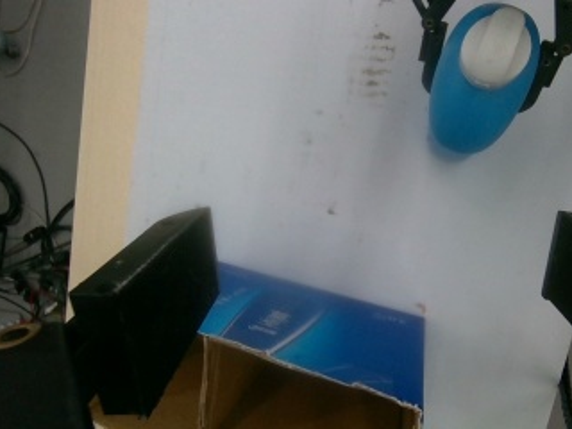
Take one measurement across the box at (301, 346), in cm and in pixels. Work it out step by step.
Real span ≈ 17.4 cm
Opposite edges: (204, 346), (422, 346)
Span in the image = 422 - 204 = 218 px
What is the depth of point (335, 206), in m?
0.41
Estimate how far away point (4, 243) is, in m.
1.28
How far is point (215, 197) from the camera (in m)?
0.43
